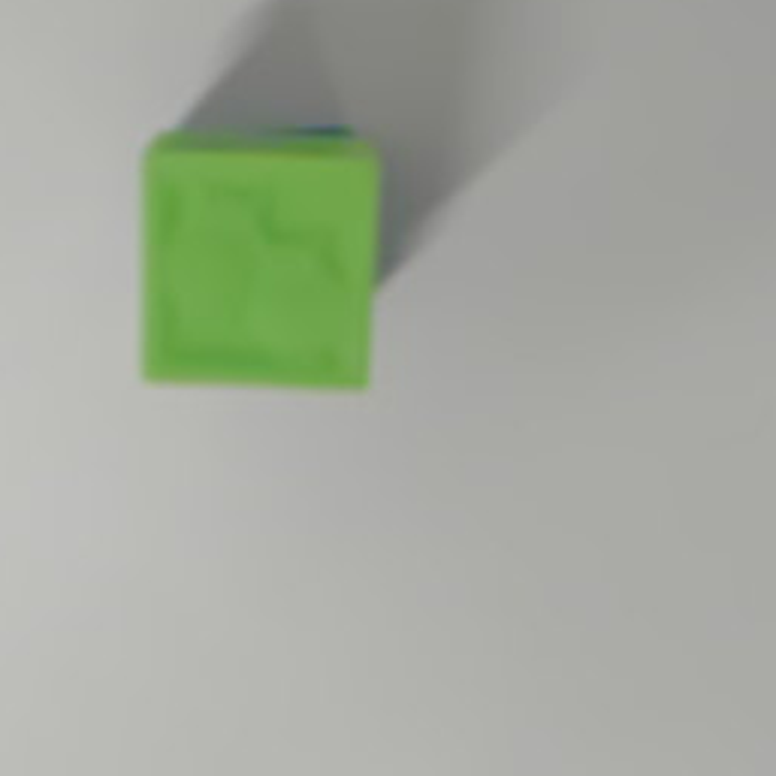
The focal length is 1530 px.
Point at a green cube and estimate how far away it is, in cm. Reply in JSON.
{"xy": [261, 221], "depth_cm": 35.2}
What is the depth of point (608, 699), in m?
0.498
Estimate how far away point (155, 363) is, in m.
0.360
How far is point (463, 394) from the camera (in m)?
0.468
